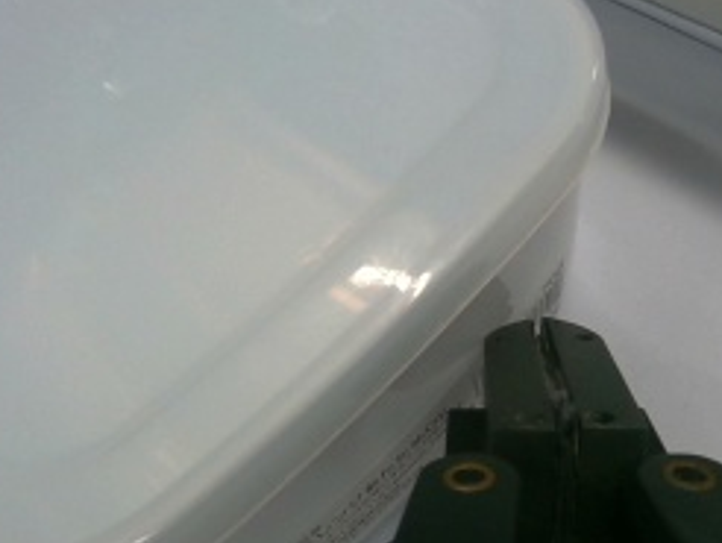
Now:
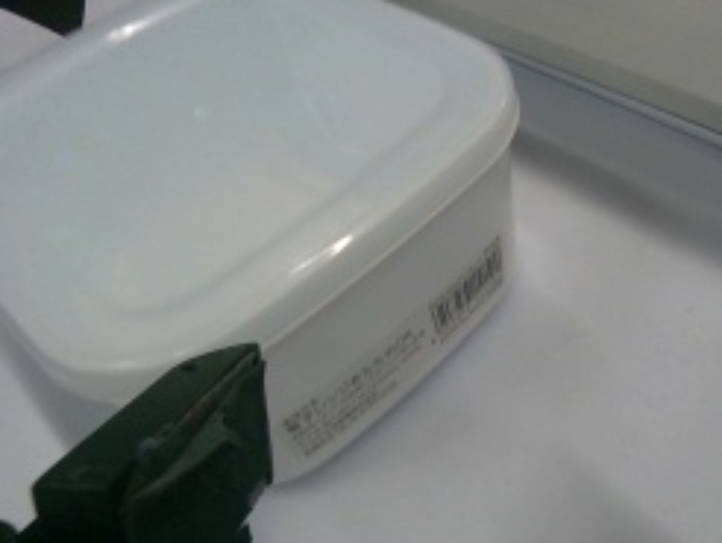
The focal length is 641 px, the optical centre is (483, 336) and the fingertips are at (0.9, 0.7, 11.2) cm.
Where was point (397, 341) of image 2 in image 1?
[428, 426]
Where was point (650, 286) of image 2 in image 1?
out of view
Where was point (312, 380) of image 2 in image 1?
[315, 509]
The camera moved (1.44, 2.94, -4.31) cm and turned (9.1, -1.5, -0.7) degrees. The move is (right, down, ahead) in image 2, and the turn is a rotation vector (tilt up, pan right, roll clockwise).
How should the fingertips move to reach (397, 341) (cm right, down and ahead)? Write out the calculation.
Same point in image 1: (428, 426)
Lens distortion: small
Corrected for the turn = (428, 426) rotated by (-9.1, 1.5, 0.7) degrees = (441, 532)
Shift in y = 532 − 341 = 191 px
Pixels from centre = 532 − 336 = 196 px
Depth = (focal length × move down − pixels from centre × move ahead) ÷ shift = (641 × 2.94 − 196 × (-4.31)) ÷ 191 = (1884.54 − (-844.76)) ÷ 191 = 2729.3 ÷ 191 = 14.3 cm
Right of the camera = (x − centre x) × depth ÷ focal length = (397 − 483) × 14.3 ÷ 641 = -1.9 cm
Down from the camera = (y − centre y) × depth ÷ focal length = (341 − 336) × 14.3 ÷ 641 = 0.1 cm
From the fingertips = (right, down, depth) − fingertips = (-1.9, 0.1, 14.3) − (0.9, 0.7, 11.2) = (-2.8, -0.6, 3.1) cm
Between the fingers? no
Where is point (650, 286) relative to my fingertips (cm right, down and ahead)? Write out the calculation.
Same point in image 1: out of view, so can't triangulate
Depth by eye ≈ 18.3 cm
Right of the camera = (x − centre x) × depth ÷ focal length = (650 − 483) × 18.3 ÷ 641 = 4.8 cm
Down from the camera = (y − centre y) × depth ÷ focal length = (286 − 336) × 18.3 ÷ 641 = -1.4 cm
From the fingertips = (right, down, depth) − fingertips = (4.8, -1.4, 18.3) − (0.9, 0.7, 11.2) = (3.9, -2.1, 7.1) cm
Between the fingers? no
